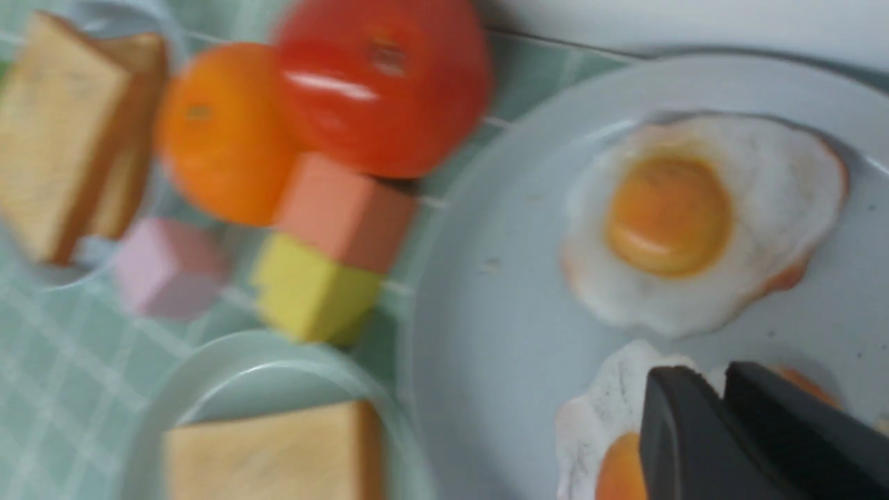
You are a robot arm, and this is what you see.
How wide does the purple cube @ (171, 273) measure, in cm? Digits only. 5.5
